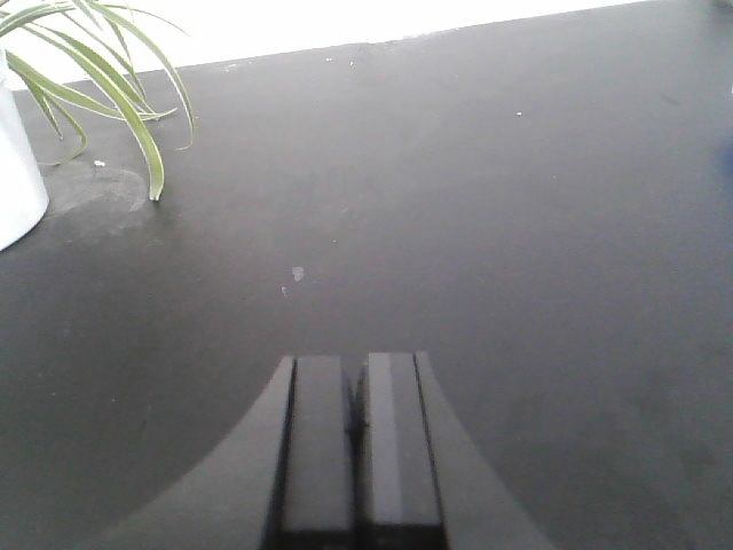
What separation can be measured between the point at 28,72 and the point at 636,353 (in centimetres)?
56.2

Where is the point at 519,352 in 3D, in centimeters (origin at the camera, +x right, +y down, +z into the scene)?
(8.2, 5.1, 28.5)

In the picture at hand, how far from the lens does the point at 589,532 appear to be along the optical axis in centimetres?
21.1

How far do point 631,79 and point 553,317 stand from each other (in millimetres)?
344

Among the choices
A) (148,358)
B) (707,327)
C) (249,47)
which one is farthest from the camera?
(249,47)

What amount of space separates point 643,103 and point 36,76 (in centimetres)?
56.0

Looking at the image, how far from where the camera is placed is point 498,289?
0.325 m

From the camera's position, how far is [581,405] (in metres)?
0.256

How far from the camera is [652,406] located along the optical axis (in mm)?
251

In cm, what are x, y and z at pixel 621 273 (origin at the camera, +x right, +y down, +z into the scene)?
(15.0, 1.3, 32.2)

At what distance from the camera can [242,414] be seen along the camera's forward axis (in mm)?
278

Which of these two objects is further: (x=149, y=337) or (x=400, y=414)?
(x=149, y=337)

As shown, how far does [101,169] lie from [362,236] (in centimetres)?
29.1

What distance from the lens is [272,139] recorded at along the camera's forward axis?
0.541 meters

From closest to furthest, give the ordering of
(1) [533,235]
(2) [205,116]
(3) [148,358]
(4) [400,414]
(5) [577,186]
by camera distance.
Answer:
(4) [400,414]
(3) [148,358]
(1) [533,235]
(5) [577,186]
(2) [205,116]

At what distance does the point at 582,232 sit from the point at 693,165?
0.379 ft

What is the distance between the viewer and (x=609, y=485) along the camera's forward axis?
0.735ft

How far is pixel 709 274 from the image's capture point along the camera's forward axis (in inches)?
12.29

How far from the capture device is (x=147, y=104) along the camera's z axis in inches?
25.63

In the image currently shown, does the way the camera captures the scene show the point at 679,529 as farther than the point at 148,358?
No

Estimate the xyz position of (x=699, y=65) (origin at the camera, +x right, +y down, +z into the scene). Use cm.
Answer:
(32.9, -17.8, 54.7)

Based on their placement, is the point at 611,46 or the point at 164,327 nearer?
the point at 164,327

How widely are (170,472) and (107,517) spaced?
2.9 centimetres
